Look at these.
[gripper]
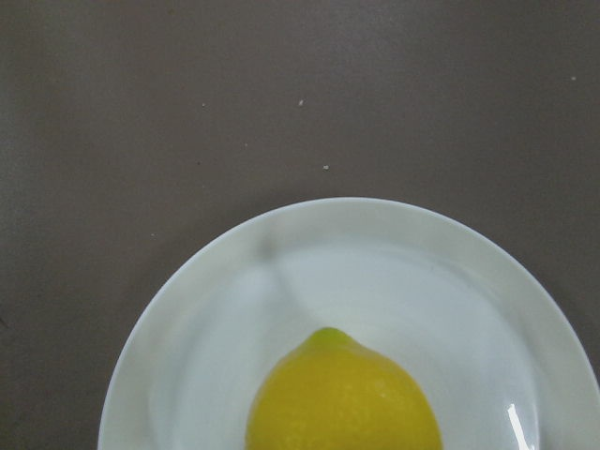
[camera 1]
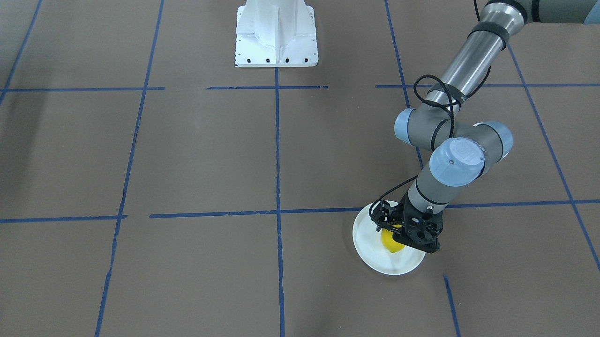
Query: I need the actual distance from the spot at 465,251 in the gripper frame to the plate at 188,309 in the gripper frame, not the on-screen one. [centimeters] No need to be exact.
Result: I'd say 12 cm.
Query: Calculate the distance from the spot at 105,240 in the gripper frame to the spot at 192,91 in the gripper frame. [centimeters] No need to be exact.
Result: roughly 8 cm
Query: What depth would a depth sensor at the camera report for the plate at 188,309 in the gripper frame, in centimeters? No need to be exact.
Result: Its depth is about 18 cm.
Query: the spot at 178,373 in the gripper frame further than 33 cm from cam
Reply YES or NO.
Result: NO
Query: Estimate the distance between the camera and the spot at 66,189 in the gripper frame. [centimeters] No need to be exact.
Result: I'd say 20 cm.
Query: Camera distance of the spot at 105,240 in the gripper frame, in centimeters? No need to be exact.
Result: It's 19 cm away.
